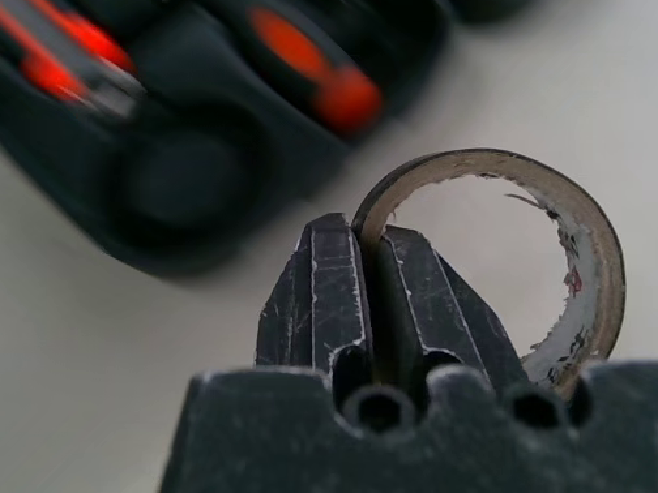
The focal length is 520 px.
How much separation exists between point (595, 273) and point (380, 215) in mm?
38

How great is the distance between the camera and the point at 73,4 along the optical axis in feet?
0.547

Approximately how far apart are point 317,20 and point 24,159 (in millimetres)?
116

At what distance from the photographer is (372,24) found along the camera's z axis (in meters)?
0.195

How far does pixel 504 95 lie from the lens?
197 millimetres

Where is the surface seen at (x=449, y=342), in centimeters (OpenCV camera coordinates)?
(1.5, 1.2, 6.5)

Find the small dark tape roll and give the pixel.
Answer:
(525,254)

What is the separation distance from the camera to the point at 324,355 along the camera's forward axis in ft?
0.204

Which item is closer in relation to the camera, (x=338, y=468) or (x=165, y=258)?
(x=338, y=468)

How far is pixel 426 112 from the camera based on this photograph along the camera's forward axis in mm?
198

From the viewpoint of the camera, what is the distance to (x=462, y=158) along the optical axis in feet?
0.332

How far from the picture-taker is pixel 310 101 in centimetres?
16.5

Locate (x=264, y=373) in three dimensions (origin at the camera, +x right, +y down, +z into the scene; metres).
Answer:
(-0.008, 0.015, 0.062)

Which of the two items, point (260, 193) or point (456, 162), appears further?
point (260, 193)

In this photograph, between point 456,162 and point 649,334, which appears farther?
point 649,334

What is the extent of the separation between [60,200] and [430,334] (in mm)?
136

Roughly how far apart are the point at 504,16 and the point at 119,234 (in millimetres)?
167

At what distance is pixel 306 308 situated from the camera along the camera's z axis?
0.070 meters
